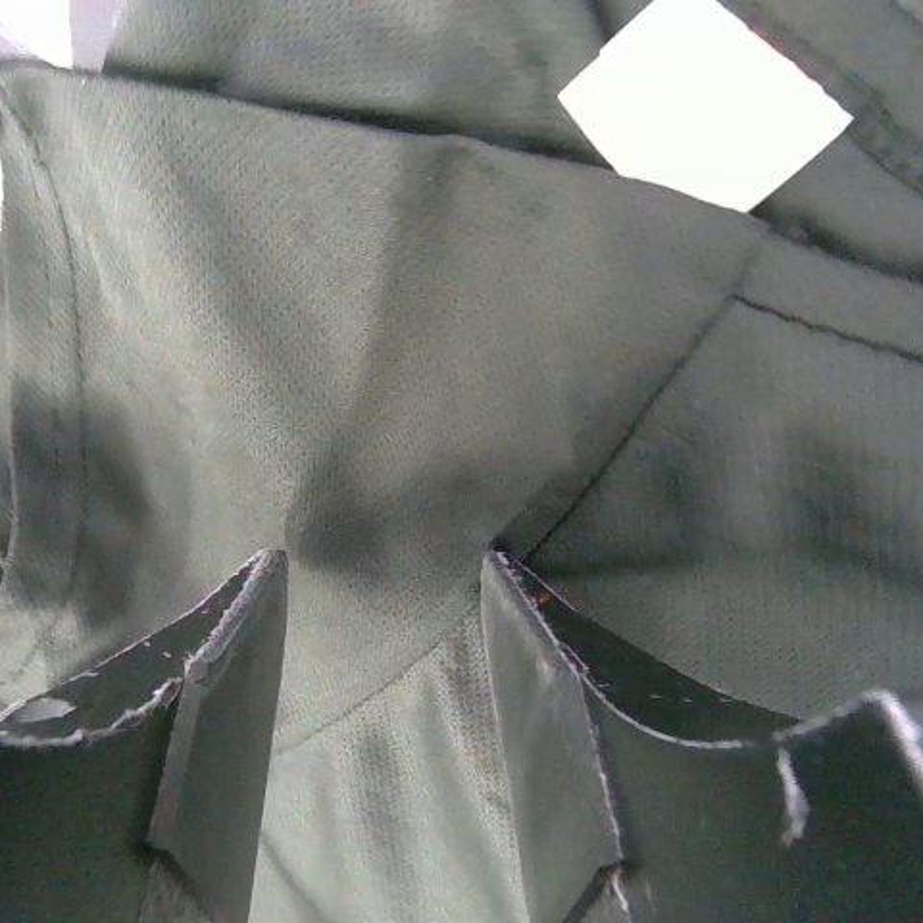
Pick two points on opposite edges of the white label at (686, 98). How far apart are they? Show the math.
True span ~ 3.3 cm
Edge pixels: (618, 34), (778, 185)
Span in the image = sqrt((778 - 618)**2 + (185 - 34)**2) = 220 px
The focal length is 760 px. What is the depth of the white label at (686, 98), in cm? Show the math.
Distance = focal length * true span / span in the image = 760 * 3.3 / 220 = 11.4 cm
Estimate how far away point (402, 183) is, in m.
0.128
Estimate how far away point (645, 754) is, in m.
0.057
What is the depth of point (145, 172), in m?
0.144
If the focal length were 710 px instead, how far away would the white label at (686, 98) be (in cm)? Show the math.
Distance = focal length * true span / span in the image = 710 * 3.3 / 220 = 10.7 cm
